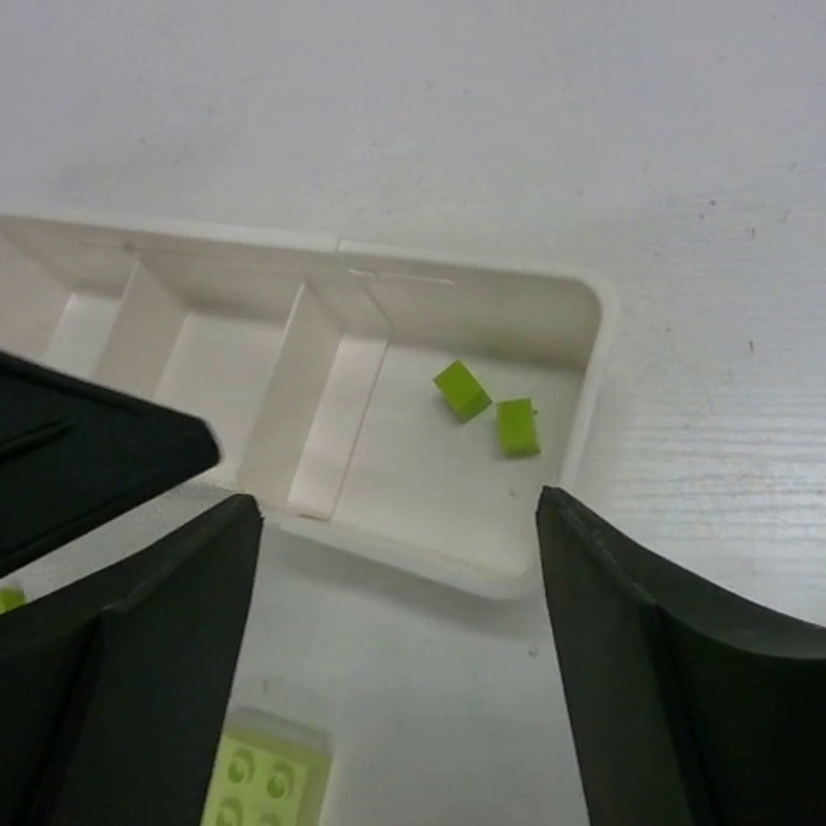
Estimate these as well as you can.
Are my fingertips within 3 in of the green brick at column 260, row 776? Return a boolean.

False

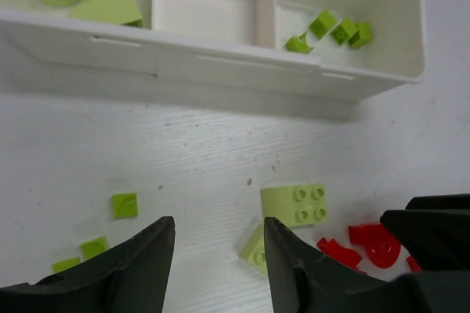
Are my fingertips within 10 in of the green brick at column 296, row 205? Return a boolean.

True

